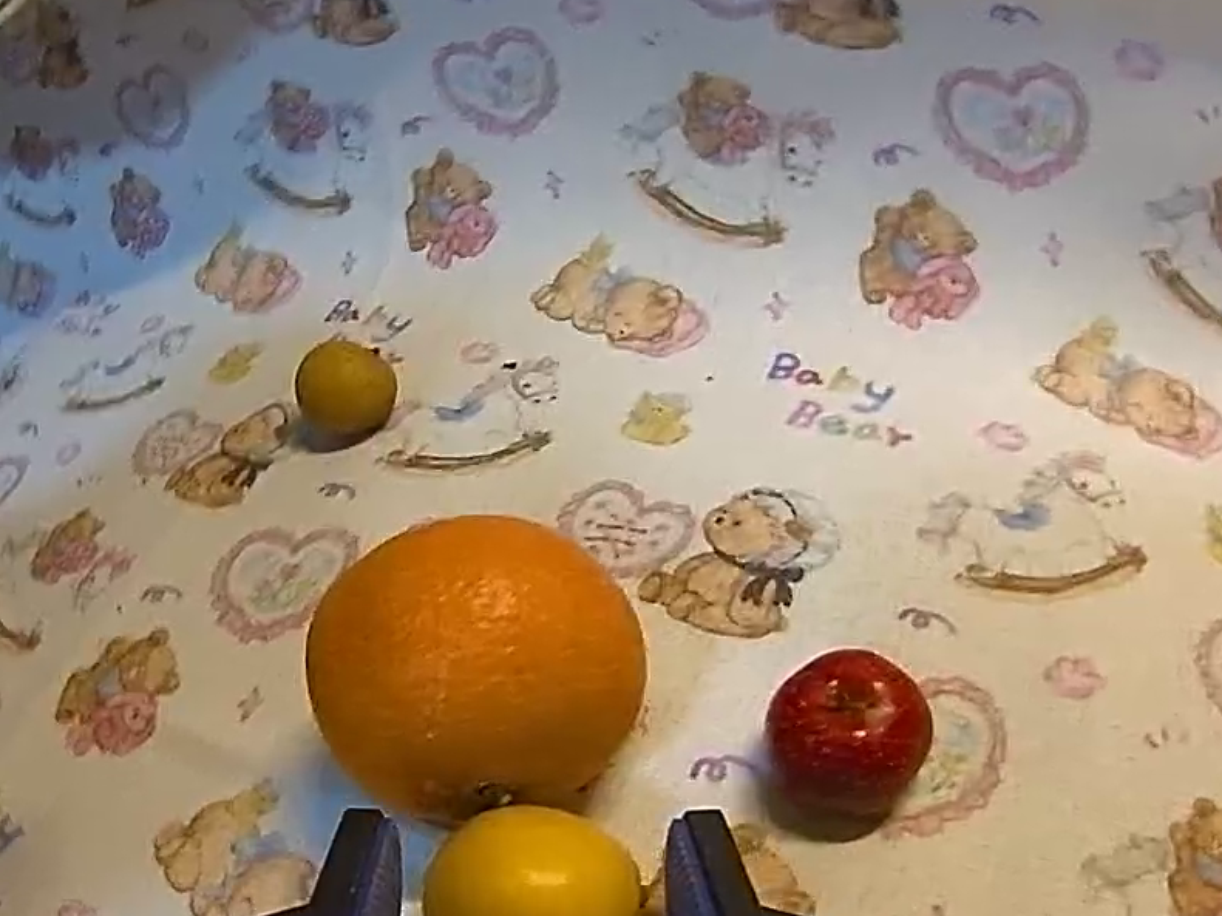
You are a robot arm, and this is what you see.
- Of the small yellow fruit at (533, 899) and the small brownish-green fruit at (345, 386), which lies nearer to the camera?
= small yellow fruit
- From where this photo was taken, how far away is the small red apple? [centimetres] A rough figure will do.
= 13
